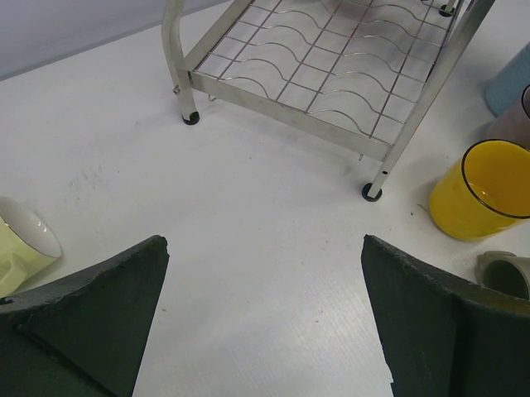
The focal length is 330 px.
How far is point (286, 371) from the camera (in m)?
0.320
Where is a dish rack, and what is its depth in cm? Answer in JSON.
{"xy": [352, 72], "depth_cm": 48.0}
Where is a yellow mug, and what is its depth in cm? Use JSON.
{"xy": [479, 200], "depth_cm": 30.2}
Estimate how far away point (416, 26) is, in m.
0.525
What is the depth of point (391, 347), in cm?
11.4
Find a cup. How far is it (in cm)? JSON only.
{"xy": [503, 272], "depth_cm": 33.2}
